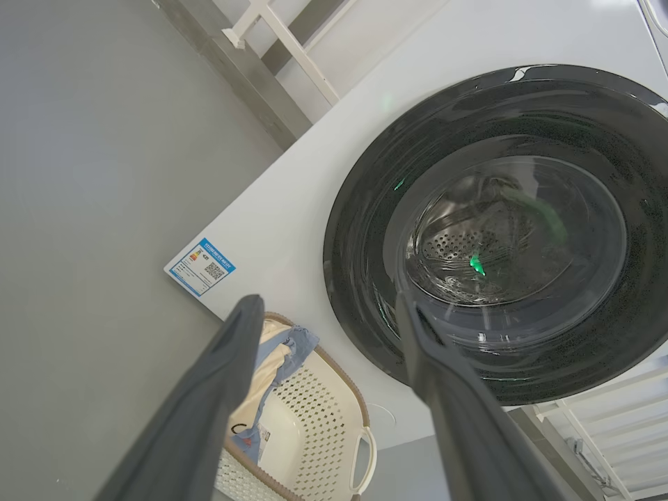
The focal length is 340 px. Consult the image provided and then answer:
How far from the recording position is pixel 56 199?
1.644 feet

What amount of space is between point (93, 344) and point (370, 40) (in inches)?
41.19

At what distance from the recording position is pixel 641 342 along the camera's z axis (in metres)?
0.444

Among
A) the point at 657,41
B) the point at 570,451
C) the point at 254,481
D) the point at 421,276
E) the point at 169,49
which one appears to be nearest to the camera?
the point at 657,41

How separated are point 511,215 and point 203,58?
1.047 metres

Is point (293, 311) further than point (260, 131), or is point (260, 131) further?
point (260, 131)

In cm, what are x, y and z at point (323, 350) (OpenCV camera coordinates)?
(-1.9, 17.5, 59.4)

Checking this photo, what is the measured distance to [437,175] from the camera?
0.409m

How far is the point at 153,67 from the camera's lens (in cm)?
85.2

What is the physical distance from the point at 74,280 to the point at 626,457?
249.2 centimetres

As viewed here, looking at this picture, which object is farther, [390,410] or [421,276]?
[390,410]

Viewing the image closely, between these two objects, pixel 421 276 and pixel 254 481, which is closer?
pixel 254 481

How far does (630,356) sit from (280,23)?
1.166 m

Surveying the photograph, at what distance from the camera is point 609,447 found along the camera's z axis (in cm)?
169.7

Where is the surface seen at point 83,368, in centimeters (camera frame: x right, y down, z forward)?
(-31.5, 14.9, 42.4)

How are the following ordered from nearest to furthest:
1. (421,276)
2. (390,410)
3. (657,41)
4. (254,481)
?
(657,41) < (254,481) < (421,276) < (390,410)

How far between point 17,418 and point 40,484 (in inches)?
2.86

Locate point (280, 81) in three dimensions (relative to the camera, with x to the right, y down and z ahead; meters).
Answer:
(-0.186, -0.570, 1.140)

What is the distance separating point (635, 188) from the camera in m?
0.382

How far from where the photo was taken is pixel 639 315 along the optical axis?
44.2 centimetres

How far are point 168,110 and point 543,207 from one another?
32.30 inches

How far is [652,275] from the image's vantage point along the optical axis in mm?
424

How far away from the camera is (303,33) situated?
3.426 feet
